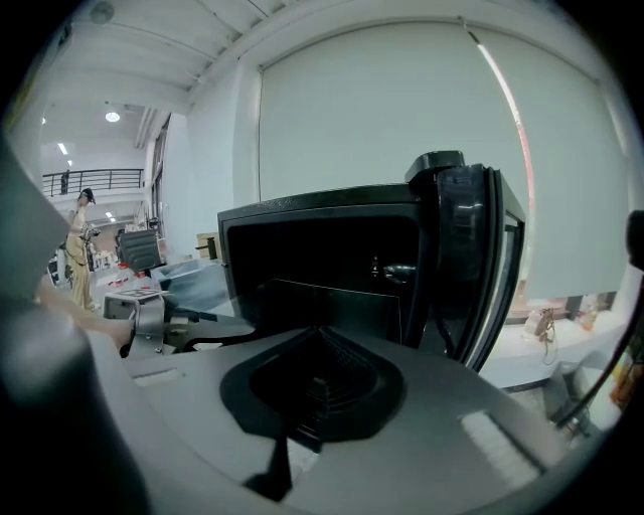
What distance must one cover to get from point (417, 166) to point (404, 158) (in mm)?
718

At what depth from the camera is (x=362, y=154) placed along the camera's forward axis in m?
0.679

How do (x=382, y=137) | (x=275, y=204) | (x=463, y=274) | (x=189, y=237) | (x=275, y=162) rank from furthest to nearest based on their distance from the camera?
(x=189, y=237), (x=275, y=162), (x=382, y=137), (x=275, y=204), (x=463, y=274)

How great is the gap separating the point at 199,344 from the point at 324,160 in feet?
3.004

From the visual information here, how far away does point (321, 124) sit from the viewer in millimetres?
727

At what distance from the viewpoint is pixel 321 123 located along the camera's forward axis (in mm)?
725

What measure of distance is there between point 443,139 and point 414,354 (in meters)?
0.903

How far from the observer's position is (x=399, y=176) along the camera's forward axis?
630 millimetres

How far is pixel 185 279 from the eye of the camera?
0.638 m

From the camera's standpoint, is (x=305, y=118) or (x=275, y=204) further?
(x=305, y=118)

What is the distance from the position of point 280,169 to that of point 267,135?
32.8 centimetres

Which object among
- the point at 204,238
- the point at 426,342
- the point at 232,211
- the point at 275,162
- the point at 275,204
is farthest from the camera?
the point at 204,238

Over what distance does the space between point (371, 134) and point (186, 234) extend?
1938 mm

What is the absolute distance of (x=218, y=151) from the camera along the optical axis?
0.895 m

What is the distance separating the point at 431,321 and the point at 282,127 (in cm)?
123.7

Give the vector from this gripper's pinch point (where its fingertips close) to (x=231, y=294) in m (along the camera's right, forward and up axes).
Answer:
(-0.187, 0.187, -0.030)

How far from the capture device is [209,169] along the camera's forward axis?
0.972m

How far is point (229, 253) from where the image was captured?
0.270m

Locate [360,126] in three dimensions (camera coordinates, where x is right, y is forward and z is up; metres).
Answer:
(0.203, 0.644, 0.681)

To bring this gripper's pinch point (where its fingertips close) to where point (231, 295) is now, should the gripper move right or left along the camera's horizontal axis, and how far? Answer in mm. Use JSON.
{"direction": "left", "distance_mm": 188}

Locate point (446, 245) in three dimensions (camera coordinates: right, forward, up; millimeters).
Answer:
(90, 93, 7)

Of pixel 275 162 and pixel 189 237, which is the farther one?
pixel 189 237

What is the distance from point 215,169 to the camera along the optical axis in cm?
93.4

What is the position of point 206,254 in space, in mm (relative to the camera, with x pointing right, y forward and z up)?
(-888, 1008, 5)

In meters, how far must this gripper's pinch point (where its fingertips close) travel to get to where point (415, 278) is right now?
0.111

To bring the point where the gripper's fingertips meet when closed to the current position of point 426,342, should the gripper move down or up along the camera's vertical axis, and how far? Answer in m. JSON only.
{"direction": "down", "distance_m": 0.028}
